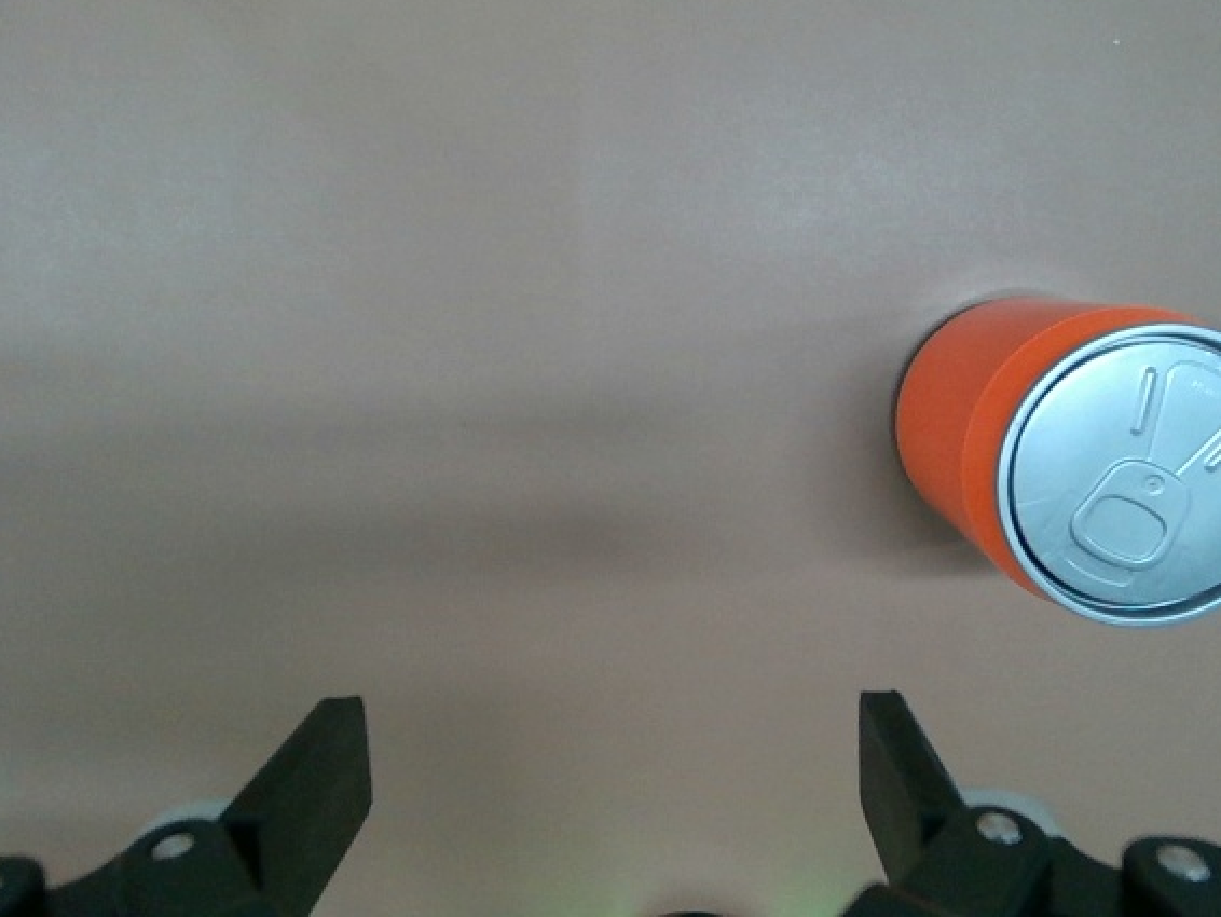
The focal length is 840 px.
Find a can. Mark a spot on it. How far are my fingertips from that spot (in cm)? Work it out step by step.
Where the fingertips would meet: pixel (614, 706), depth ≈ 16.4 cm
Can: pixel (1122, 454), depth ≈ 43.7 cm
Forward = object depth - fingertip depth = 43.7 - 16.4 = 27.3 cm
Right of the fingertips ≈ 24.9 cm
Down from the fingertips ≈ -3.3 cm
Total distance = √(forward² + right² + down²) = √(27.3² + 24.9² + (-3.3)²) = 37.1 cm
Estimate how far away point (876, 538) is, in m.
0.66
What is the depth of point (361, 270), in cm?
65.0
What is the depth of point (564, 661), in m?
0.69
